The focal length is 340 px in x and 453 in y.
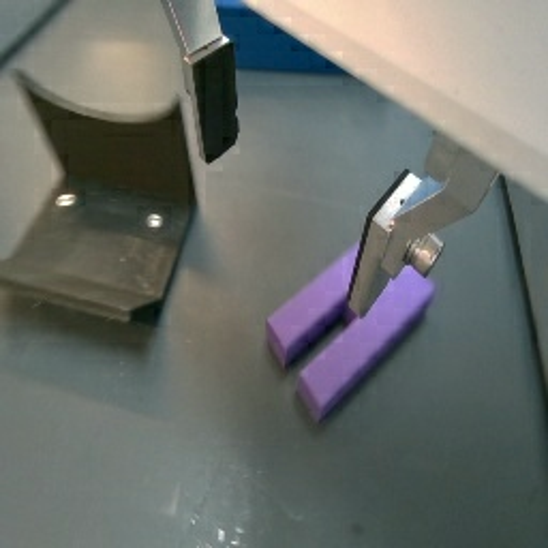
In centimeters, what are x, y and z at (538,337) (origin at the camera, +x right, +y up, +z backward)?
(17.7, -3.1, -21.6)

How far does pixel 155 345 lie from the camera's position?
22.0cm

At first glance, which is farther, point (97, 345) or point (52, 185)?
point (52, 185)

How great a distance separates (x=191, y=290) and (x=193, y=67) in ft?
0.41

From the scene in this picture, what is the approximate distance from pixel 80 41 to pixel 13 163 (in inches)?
6.40

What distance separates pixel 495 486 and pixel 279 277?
0.16 metres

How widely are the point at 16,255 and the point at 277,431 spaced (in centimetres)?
21.2

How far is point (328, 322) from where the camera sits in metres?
0.21

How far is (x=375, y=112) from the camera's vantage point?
0.33 meters

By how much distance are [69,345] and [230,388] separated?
11.0cm

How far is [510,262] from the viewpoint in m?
0.25

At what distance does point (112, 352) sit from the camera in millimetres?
218

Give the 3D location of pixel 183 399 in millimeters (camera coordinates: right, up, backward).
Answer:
(-52, -58, -204)

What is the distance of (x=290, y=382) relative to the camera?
0.688ft

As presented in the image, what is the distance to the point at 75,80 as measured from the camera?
0.36 m

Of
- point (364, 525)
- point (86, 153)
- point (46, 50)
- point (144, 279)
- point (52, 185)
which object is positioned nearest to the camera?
point (364, 525)

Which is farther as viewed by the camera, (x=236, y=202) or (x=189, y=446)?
(x=236, y=202)

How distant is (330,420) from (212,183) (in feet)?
0.57

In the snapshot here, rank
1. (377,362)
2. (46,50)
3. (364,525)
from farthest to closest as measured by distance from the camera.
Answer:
(46,50) > (377,362) > (364,525)

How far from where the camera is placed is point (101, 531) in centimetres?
17.3

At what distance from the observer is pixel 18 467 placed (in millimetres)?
186

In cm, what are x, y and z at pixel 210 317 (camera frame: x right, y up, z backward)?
(-3.9, -2.3, -22.9)

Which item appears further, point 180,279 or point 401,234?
point 180,279
